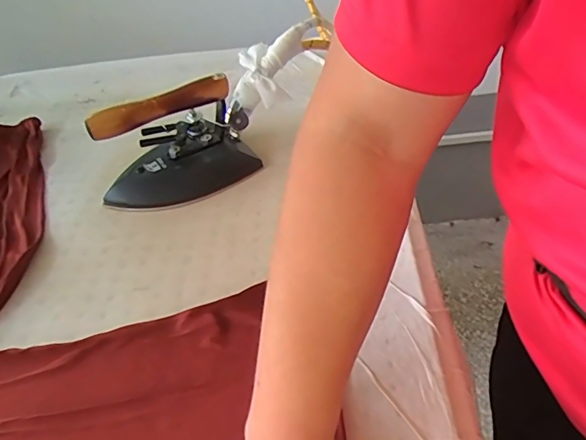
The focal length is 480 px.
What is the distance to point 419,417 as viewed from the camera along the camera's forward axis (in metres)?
0.370

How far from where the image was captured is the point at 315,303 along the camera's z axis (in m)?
0.308

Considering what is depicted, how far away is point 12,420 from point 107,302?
13.0cm

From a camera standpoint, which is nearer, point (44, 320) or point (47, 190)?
point (44, 320)

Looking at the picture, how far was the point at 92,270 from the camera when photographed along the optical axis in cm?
52.8

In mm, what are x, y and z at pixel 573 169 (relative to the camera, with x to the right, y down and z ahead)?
(144, -26, 248)

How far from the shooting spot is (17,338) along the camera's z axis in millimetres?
460

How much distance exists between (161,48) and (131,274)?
731 millimetres

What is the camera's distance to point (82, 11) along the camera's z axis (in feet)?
2.445

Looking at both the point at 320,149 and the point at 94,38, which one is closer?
the point at 320,149

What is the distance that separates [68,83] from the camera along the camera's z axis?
86.3cm

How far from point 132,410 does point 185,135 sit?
33.7cm

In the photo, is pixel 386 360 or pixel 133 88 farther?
pixel 133 88

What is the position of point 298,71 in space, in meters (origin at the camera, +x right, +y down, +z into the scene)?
(0.009, -0.248, 0.807)

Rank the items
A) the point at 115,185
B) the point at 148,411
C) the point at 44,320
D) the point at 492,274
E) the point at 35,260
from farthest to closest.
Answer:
the point at 492,274 > the point at 115,185 > the point at 35,260 > the point at 44,320 > the point at 148,411

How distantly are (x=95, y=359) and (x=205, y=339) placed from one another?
103 millimetres

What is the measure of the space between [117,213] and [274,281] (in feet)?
1.069

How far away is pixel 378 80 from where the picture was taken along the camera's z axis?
0.278 meters

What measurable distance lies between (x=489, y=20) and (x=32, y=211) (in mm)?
558

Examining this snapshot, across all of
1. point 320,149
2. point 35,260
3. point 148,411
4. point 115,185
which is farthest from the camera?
point 115,185

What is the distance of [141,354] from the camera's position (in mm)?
443

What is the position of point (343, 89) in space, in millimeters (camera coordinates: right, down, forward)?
(31, -79, 294)

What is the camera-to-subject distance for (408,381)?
39.5 cm
